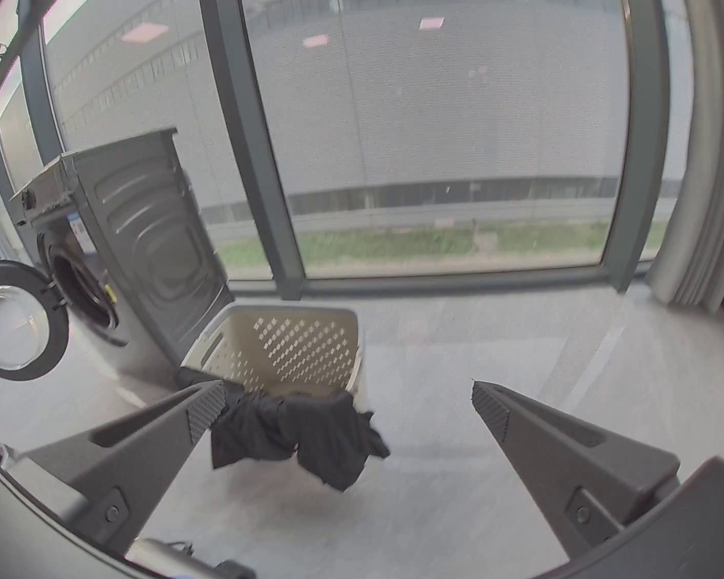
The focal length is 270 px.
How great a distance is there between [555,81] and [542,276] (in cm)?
76.8

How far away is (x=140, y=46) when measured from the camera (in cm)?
59.7

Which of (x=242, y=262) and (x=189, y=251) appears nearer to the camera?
(x=189, y=251)

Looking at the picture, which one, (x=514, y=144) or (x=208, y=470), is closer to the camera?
(x=208, y=470)

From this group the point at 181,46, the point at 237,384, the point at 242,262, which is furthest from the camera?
the point at 242,262

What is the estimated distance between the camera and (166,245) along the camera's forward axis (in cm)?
65.4

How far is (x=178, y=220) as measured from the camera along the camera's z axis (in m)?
0.69

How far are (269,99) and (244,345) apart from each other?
83.6 cm

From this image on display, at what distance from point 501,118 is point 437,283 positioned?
0.68 m

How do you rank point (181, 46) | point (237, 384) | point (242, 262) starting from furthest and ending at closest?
point (242, 262) > point (181, 46) > point (237, 384)

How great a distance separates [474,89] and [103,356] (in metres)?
1.77

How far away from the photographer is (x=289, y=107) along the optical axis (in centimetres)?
78.0

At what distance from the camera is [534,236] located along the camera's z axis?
1.00m

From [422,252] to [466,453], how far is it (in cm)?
75.3

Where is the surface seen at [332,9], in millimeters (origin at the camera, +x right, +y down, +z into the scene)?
(-76, -866, 553)

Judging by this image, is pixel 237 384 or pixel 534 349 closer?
pixel 237 384

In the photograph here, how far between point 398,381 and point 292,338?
0.36 meters

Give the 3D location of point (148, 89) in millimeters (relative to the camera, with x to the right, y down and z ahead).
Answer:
(-911, -828, 720)

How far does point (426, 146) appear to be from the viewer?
82.9cm

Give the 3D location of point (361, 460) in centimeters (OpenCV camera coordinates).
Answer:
(0.4, 33.9, 48.7)

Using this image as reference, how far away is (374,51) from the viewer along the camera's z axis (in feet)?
2.09

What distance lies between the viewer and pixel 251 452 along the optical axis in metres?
0.46

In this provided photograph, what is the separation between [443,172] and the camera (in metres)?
0.88
